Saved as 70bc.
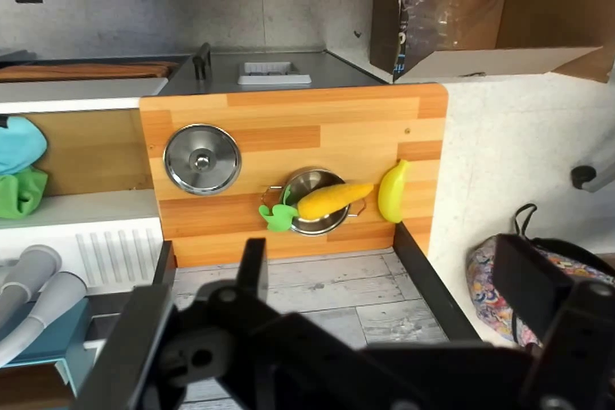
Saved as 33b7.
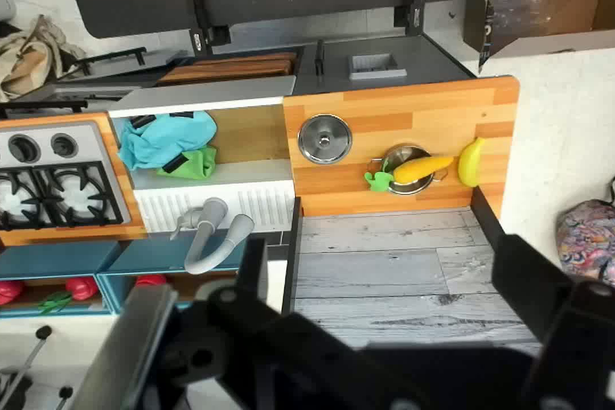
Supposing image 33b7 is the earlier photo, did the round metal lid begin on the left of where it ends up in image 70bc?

No.

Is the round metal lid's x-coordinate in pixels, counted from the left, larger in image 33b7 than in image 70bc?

Yes.

